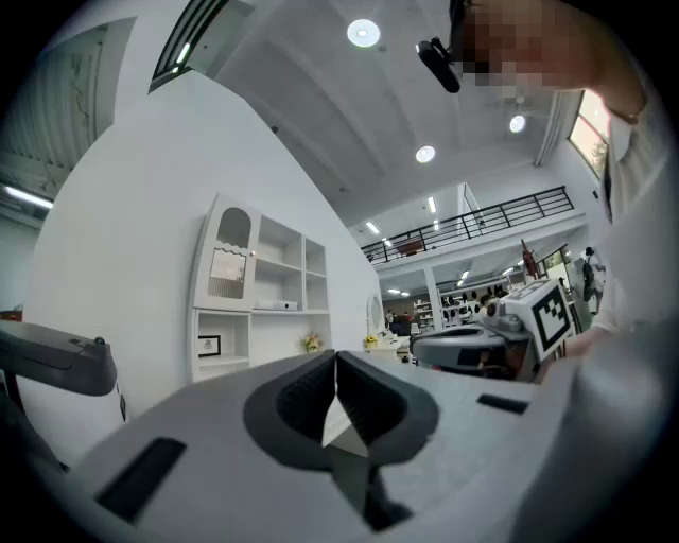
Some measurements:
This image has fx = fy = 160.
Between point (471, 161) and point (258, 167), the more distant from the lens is point (471, 161).
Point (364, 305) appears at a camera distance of 8.1 ft.
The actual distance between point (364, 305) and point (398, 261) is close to 9.5 ft.
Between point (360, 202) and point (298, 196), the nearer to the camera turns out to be point (298, 196).
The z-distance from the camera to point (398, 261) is 15.8 ft.
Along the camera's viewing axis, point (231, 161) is 3.5 ft out.
